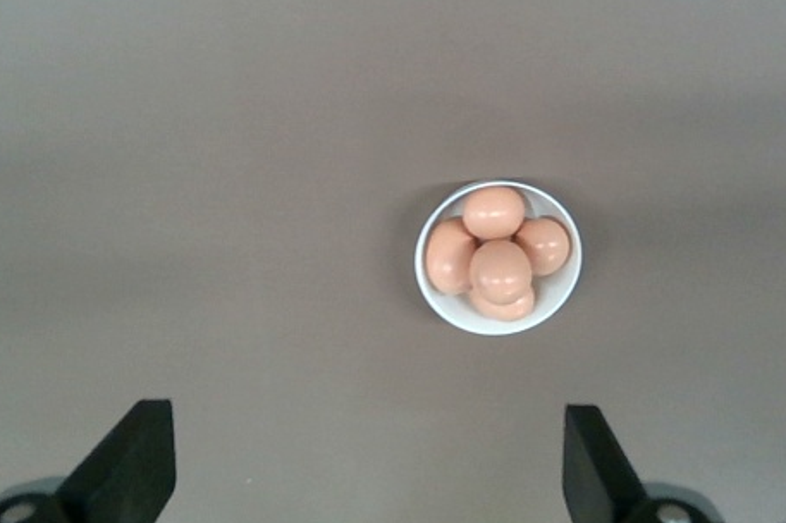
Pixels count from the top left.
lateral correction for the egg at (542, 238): right
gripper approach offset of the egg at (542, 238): 30 cm
